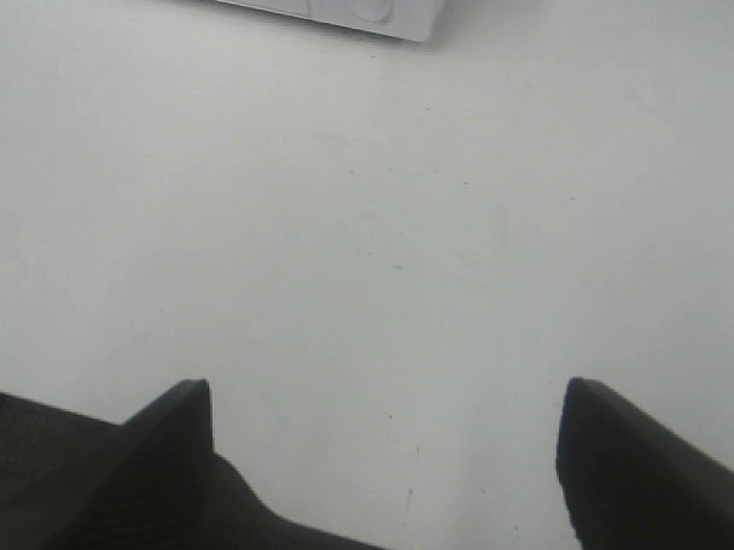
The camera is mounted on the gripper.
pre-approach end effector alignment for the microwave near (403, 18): right: 0.020 m, then up: 0.083 m
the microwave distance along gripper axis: 0.372 m
